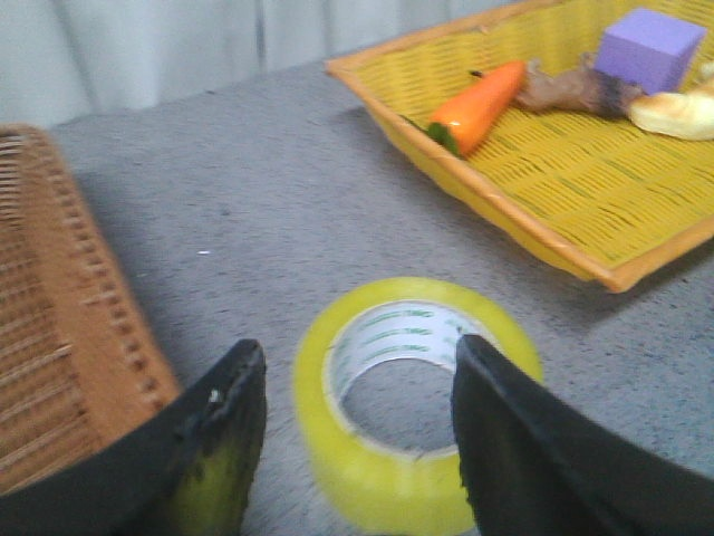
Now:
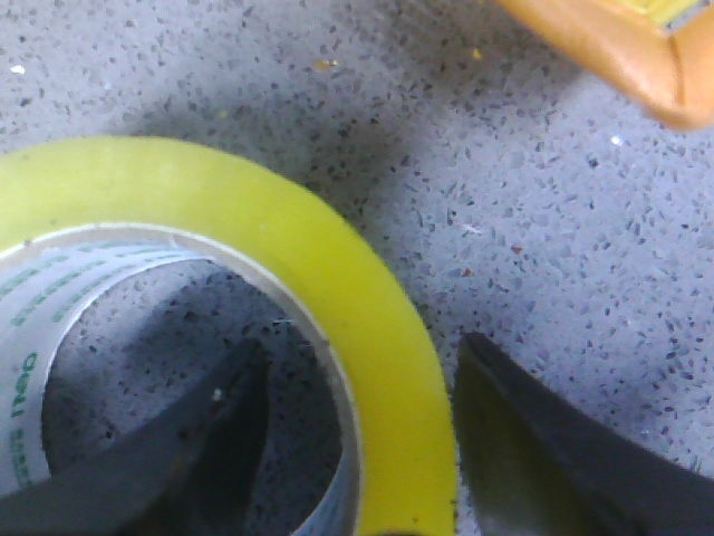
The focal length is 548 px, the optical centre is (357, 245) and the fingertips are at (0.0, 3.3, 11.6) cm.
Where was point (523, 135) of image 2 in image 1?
[573, 338]
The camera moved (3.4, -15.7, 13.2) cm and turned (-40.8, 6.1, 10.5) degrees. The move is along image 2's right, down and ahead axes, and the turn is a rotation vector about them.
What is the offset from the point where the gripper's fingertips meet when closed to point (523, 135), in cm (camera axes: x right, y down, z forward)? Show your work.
In image 1: (573, 338)
Lens distortion: small
With the camera's turn undone = (573, 338) rotated by (40.8, -6.1, -10.5) degrees = (512, -125)
Shift in y = -125 - 135 = -260 px
Pixels from centre = -125 - 245 = -370 px
Depth = (focal length * move down - pixels from centre * move ahead) / shift = (548 * (-15.7) - (-370) * 13.2) / (-260) = (-8603.6 - (-4884)) / (-260) = -3719.6 / (-260) = 14.3 cm
Right of the camera = (x - centre x) * depth / focal length = (523 - 357) * 14.3 / 548 = 4.3 cm
Down from the camera = (y - centre y) * depth / focal length = (135 - 245) * 14.3 / 548 = -2.9 cm
From the fingertips = (right, down, depth) - fingertips = (4.3, -2.9, 14.3) - (0.0, 3.3, 11.6) = (4.3, -6.2, 2.7) cm
Between the fingers? no
